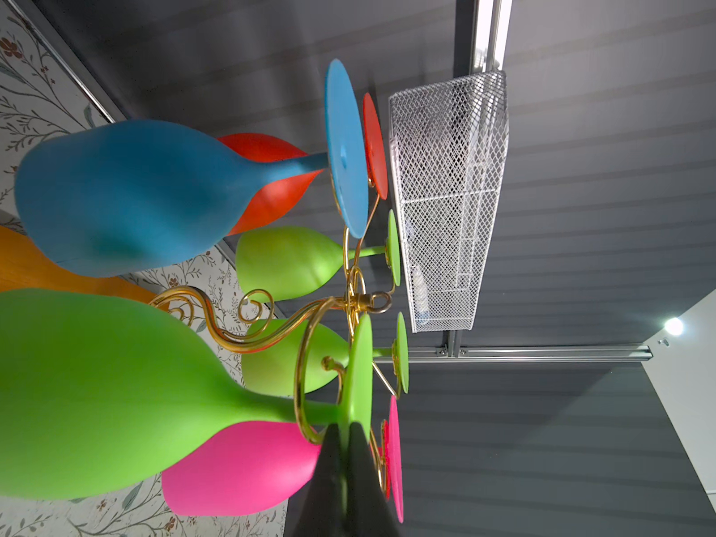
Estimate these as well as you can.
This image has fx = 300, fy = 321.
Question: For this image, determine the depth of point column 691, row 166. Measure in meters. Round it.
Answer: 0.43 metres.

Question: From the camera, how far is point column 313, row 257 in meters? Round it.
Answer: 0.32 metres.

Question: Between point column 191, row 279 and point column 313, row 257, what's the distance in meters? Round it.
Answer: 0.28 metres.

Question: Find the depth of point column 325, row 451. Measure in meters. Round it.
Answer: 0.08 metres.

Question: Is point column 283, row 107 less than 0.24 metres away from where the picture was taken?
Answer: No.

